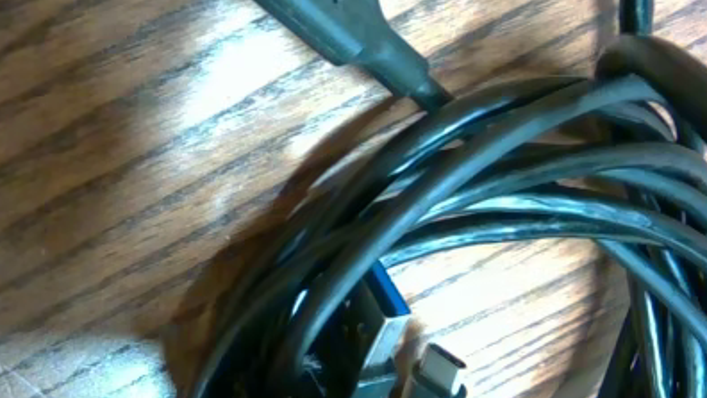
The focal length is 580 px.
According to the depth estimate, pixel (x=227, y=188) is nine centimetres from the camera.
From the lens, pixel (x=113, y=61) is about seven centimetres away.
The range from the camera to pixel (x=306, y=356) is eight centimetres.
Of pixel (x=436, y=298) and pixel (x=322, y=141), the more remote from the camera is pixel (x=436, y=298).
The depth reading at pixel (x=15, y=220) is seven centimetres.
